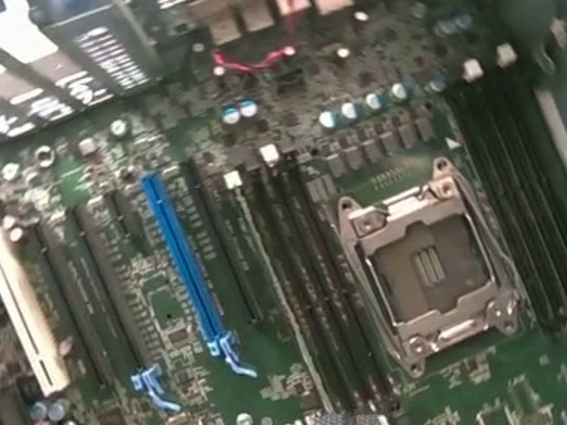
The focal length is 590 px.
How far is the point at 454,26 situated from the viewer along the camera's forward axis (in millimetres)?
313

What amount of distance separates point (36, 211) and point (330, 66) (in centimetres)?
17.1

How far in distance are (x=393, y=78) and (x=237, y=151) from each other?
92 mm

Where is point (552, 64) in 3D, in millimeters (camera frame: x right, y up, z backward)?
(139, 76, -294)

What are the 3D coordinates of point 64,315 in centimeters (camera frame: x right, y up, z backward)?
(-11.1, -5.3, -30.6)

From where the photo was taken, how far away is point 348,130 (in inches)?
12.32

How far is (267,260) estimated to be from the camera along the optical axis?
0.309 metres

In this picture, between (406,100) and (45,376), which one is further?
(406,100)

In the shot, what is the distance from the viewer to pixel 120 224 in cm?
30.1

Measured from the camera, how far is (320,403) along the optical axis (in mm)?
309

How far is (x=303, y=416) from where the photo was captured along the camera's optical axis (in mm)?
309

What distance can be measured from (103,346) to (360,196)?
15.5 cm

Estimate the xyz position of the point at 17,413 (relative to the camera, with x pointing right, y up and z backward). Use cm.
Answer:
(-13.0, -9.9, -29.3)

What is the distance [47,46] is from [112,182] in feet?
0.328

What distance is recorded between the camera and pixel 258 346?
0.310 meters

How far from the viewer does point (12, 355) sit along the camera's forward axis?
306 mm

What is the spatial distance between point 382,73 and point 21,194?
0.653 ft

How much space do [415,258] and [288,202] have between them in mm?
74

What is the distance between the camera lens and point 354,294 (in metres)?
0.310
